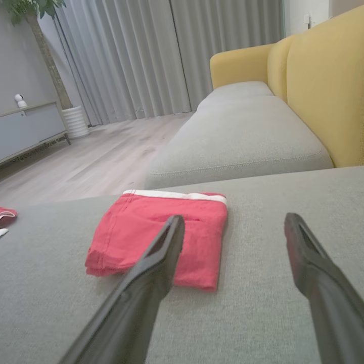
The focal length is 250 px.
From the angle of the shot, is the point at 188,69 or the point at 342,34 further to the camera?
the point at 188,69

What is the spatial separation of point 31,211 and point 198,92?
3556 millimetres

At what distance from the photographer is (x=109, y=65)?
154.56 inches

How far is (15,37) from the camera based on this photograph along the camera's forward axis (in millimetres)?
3199

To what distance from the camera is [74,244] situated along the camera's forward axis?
0.40 metres

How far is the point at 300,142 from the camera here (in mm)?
697

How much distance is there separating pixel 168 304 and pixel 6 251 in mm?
322

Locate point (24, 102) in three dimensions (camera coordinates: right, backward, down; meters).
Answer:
(-1.733, -3.195, -0.875)

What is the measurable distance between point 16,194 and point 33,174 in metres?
0.41

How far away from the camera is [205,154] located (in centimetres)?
75.6

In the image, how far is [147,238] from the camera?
0.950ft

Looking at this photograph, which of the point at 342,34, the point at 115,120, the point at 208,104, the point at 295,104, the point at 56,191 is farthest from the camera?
the point at 115,120

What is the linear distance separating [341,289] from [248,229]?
0.872 feet

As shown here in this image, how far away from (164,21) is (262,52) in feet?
5.27

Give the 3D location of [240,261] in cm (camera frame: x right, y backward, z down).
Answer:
(6.6, -27.6, 9.2)

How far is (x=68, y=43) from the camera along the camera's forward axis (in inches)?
154.30

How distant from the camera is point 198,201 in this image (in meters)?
0.36

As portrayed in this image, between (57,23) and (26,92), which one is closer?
(26,92)

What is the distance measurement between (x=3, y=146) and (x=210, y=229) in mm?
2731

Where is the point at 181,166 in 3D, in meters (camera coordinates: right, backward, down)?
(0.001, -0.748, -0.043)

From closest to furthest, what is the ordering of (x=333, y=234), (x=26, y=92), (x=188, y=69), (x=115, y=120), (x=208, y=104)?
(x=333, y=234) < (x=208, y=104) < (x=26, y=92) < (x=188, y=69) < (x=115, y=120)

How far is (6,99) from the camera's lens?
118.26 inches

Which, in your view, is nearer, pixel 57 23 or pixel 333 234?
pixel 333 234
